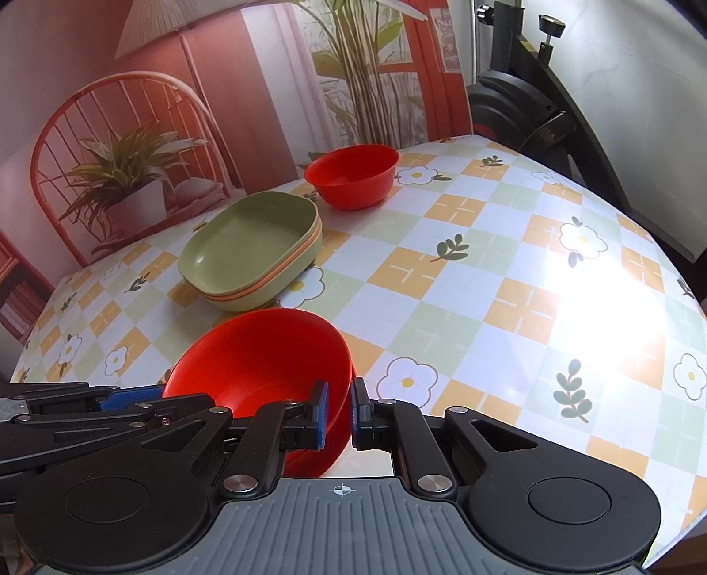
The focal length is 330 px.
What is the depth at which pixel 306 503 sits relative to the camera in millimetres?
52

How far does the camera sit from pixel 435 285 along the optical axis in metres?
0.280

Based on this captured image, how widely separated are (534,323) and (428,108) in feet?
1.770

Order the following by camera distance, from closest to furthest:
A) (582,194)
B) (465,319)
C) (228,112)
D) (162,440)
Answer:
(162,440) < (465,319) < (582,194) < (228,112)

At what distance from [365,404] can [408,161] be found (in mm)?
438

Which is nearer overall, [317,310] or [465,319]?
[465,319]

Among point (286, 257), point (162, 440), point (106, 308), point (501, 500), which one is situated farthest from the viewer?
point (106, 308)

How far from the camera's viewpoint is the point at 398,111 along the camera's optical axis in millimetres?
569

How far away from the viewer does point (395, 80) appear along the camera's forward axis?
52.3 centimetres

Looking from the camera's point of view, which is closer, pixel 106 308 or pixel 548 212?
pixel 548 212

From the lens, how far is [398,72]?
1.677 ft

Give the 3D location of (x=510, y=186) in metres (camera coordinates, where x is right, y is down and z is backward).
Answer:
(0.215, -0.152, -0.353)

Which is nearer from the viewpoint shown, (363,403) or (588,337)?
(363,403)

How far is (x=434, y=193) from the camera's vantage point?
0.377 metres

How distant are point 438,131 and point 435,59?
16.3 cm

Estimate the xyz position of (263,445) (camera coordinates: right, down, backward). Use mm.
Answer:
(-17, 32, -71)

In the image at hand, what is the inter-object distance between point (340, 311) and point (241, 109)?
0.461 meters

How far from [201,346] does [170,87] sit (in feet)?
1.694

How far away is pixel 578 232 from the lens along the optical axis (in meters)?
0.277

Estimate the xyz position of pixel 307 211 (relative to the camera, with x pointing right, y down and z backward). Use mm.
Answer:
(-32, -102, -339)

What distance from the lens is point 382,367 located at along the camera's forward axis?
0.241 metres

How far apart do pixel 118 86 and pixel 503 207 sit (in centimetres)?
63.0

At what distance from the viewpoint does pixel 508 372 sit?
210 millimetres
